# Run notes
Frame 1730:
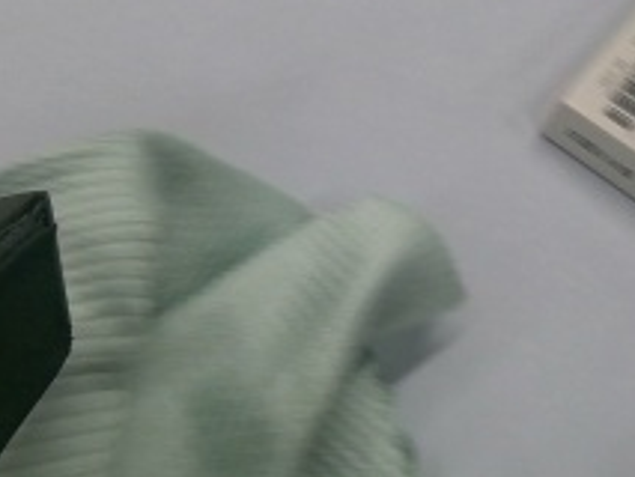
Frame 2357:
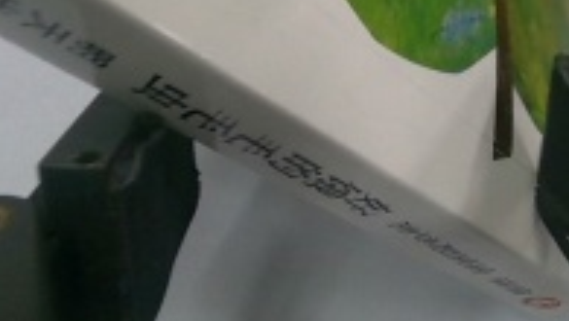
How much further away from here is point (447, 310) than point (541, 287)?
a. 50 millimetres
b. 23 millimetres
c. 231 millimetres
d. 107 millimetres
b. 23 millimetres
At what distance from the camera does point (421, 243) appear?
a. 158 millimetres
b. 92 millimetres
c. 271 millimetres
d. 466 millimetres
b. 92 millimetres
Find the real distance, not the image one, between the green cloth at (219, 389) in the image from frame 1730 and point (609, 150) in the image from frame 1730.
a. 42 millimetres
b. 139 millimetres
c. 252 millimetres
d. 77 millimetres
b. 139 millimetres
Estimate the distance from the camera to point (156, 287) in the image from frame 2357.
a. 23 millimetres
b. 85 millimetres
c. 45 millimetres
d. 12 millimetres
b. 85 millimetres
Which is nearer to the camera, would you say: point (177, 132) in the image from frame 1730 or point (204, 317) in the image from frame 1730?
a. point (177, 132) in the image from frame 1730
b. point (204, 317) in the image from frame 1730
b. point (204, 317) in the image from frame 1730
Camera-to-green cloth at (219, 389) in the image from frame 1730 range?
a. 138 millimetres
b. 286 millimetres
a. 138 millimetres
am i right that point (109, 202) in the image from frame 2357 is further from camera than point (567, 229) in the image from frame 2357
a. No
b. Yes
a. No
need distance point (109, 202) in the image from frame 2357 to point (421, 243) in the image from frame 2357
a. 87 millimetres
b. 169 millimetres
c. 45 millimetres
c. 45 millimetres
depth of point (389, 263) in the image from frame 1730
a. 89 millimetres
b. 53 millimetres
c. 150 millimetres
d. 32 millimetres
c. 150 millimetres
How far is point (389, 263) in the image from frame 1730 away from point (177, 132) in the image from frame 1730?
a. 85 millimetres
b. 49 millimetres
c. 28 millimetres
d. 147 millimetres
a. 85 millimetres
